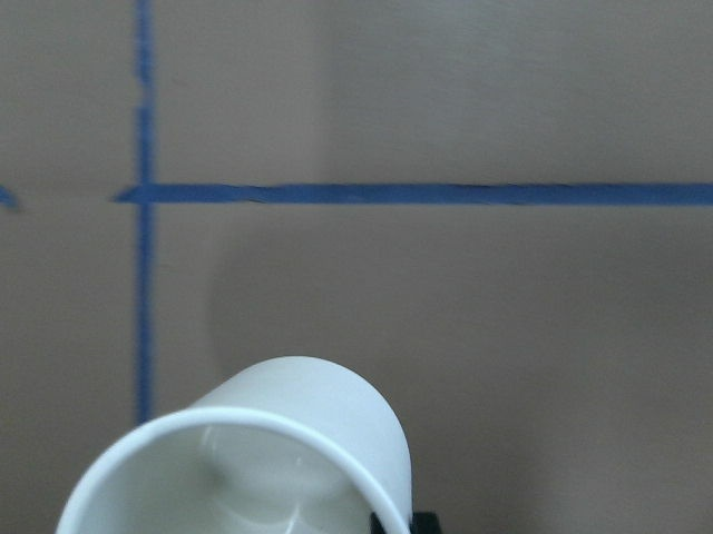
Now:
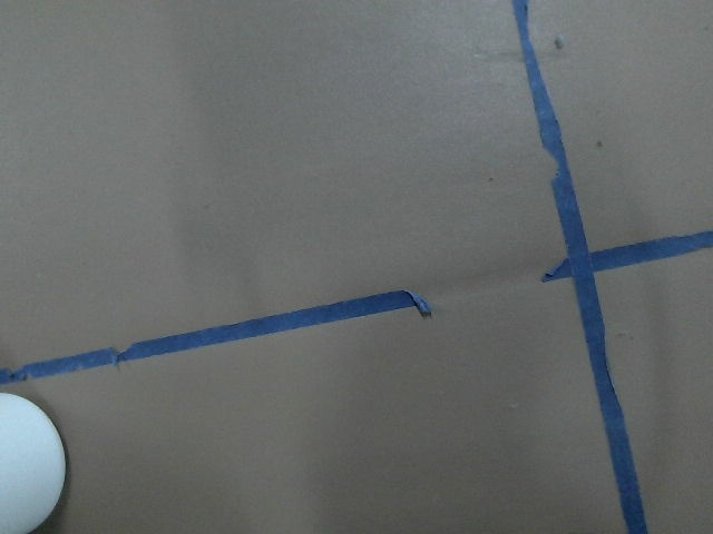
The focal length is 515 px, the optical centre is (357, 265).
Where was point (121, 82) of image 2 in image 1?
out of view
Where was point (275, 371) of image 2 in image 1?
out of view
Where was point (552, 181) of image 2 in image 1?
[136, 110]
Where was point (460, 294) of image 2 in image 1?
[42, 200]
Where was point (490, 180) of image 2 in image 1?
[86, 98]
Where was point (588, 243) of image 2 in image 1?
[154, 174]
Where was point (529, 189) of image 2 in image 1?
[116, 113]
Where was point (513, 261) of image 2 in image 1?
[90, 179]
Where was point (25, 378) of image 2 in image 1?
out of view
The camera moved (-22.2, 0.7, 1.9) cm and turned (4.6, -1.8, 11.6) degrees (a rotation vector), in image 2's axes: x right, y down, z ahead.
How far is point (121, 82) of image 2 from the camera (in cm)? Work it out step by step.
Match in image 1: out of view, so can't triangulate
Estimated depth ≈ 31.7 cm
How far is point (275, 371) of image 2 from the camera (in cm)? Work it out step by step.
Match in image 1: out of view, so can't triangulate
Estimated depth ≈ 29.2 cm
